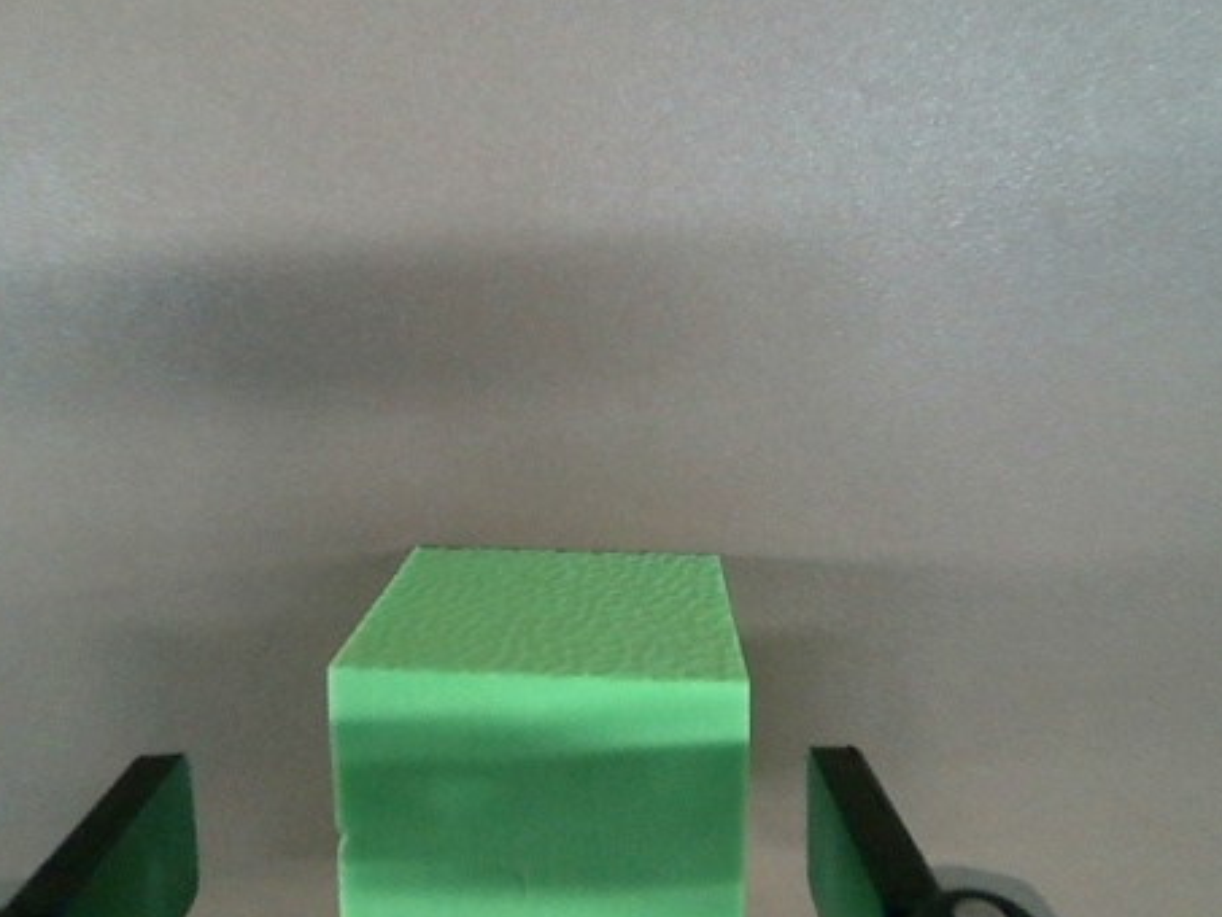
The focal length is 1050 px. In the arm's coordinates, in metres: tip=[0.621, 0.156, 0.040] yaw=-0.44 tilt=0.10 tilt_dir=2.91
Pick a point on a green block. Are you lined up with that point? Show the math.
Green block: at (540, 705)
Spot straight below the gripper: (504, 764)
Error right in the picture ≈ 0.008 m
Error up in the picture ≈ 0.016 m
Picture right, in the arm's axes = (cos(yaw), sin(yaw)) = (cos(-0.44), sin(-0.44)) = (0.905, -0.426)
Picture up, in the arm's axes = (-sin(yaw), cos(yaw)) = (0.426, 0.905)
Move = error right × picture right + error up × picture up = 0.008 × (0.905, -0.426) + 0.016 × (0.426, 0.905) = (0.014, 0.011) m
Goal = tip + move = (0.621, 0.156) + (0.014, 0.011) = (0.635, 0.167) m
Length of the move = √(0.014² + 0.011²) = 0.018 m
Lined up (within 0.02 m)? 0.018 < 0.02, so yes
